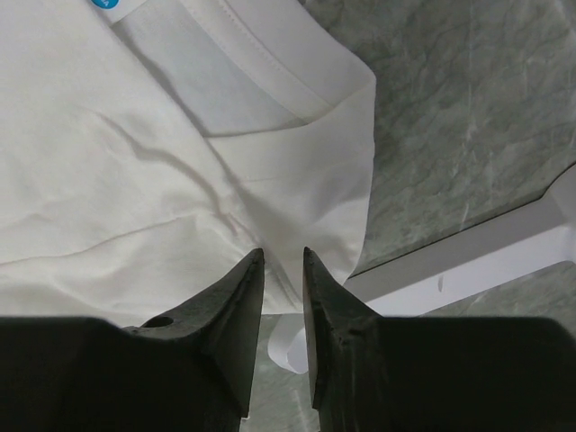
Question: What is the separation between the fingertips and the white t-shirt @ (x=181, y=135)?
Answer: 6.3 cm.

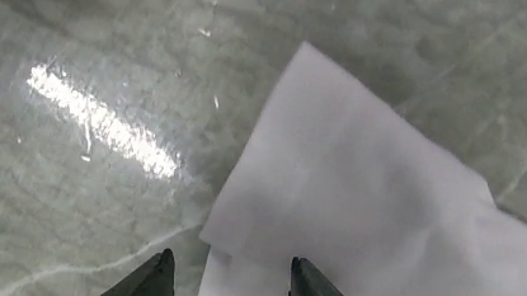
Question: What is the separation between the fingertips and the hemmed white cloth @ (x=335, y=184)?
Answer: 4.3 cm.

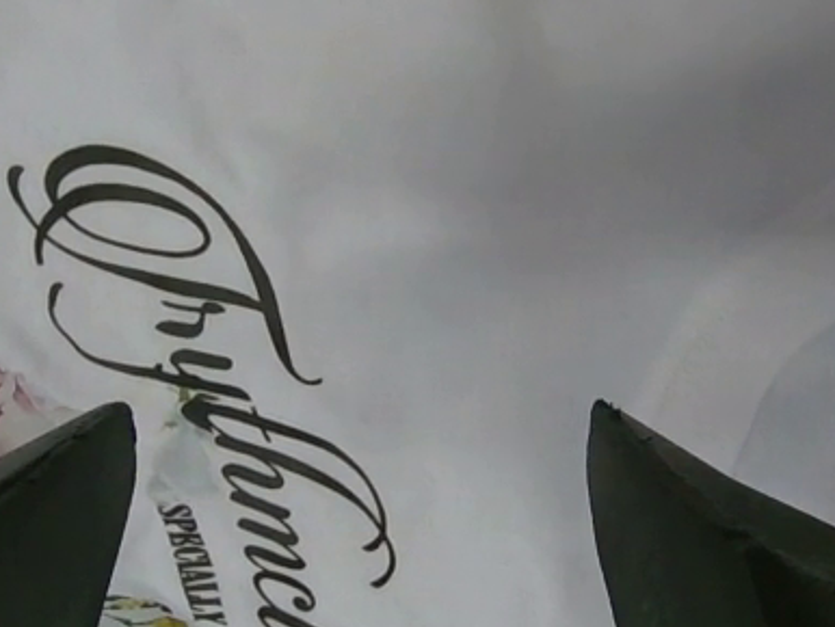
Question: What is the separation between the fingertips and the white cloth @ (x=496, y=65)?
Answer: 8.8 cm.

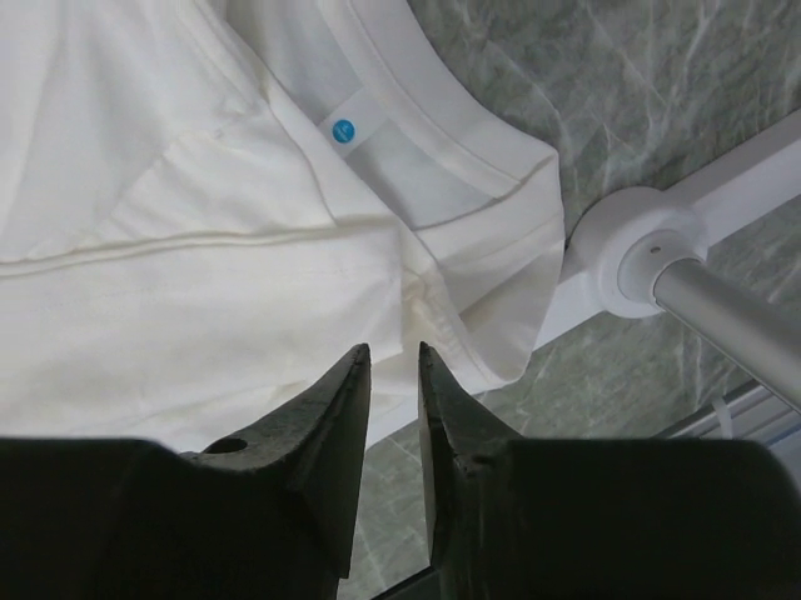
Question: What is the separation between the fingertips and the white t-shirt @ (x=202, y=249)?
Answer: 10.3 cm.

